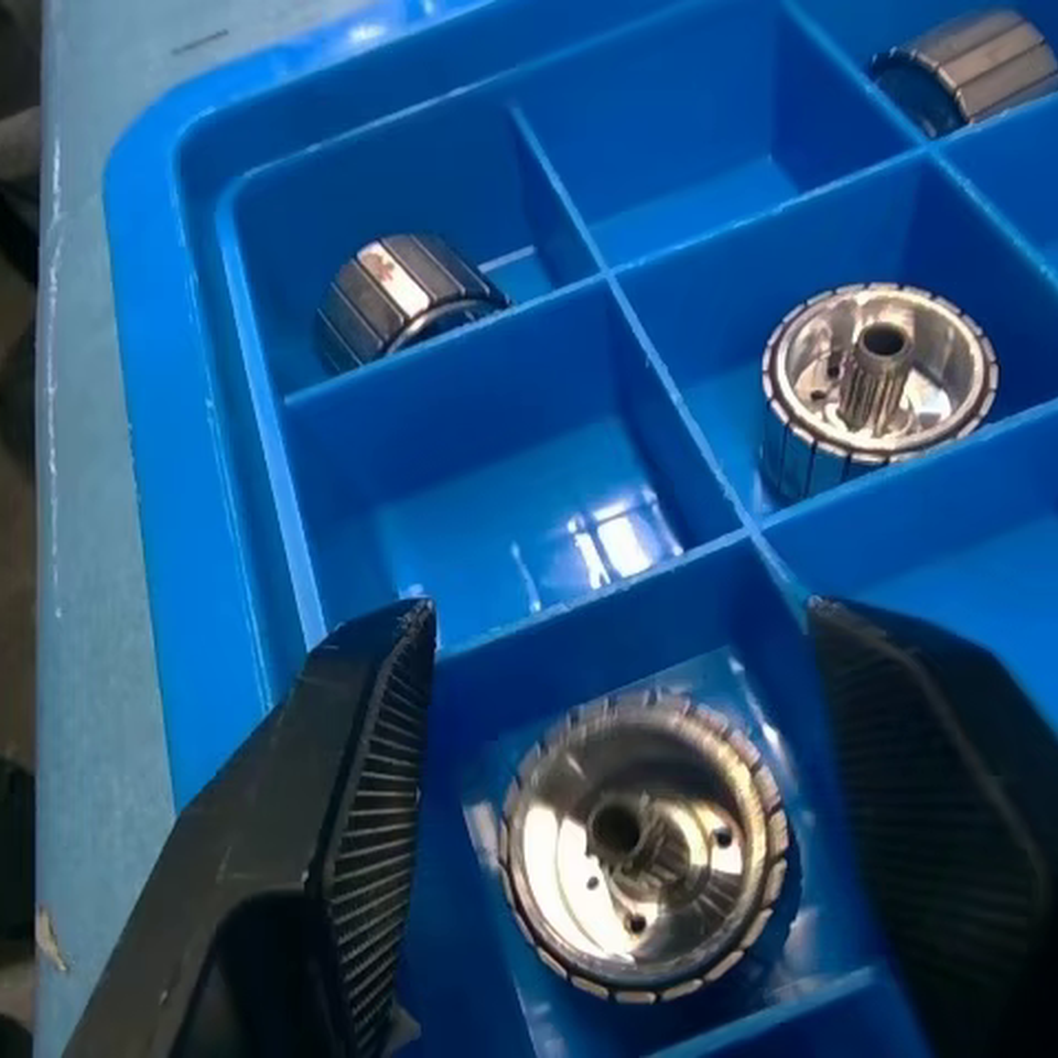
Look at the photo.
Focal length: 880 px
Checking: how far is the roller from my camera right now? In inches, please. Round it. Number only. 4
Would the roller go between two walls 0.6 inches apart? nope
